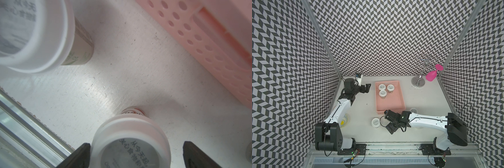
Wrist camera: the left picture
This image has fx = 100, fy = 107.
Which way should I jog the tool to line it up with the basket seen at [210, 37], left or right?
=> Right!
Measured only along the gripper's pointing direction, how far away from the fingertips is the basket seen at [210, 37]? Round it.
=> 0.03 m forward.
